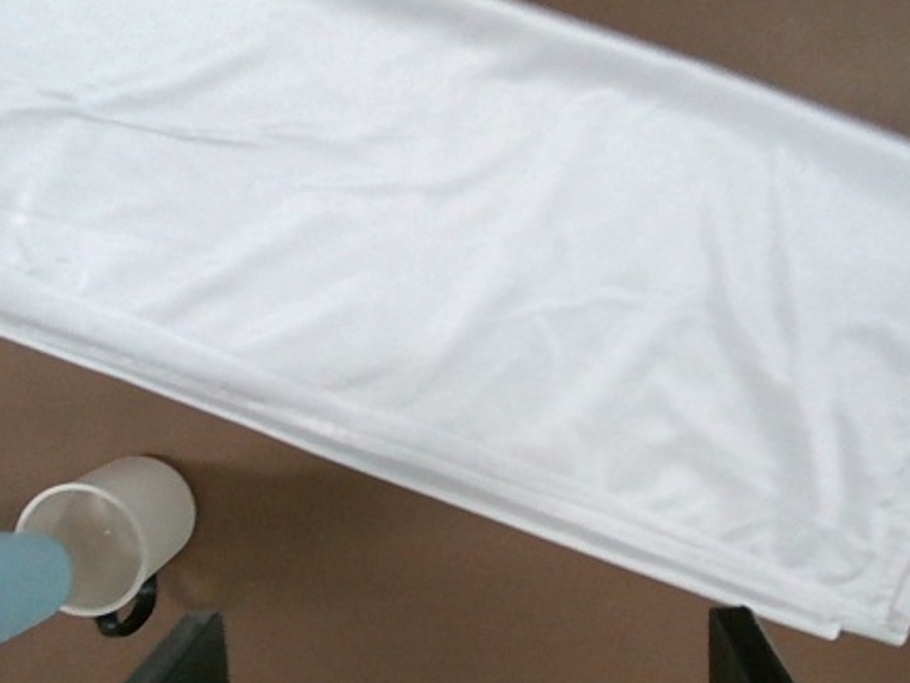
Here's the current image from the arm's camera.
<question>What distance is the cup located at x=5, y=582 from the robot's fingertips? [inches]</question>
<answer>~17.0 inches.</answer>
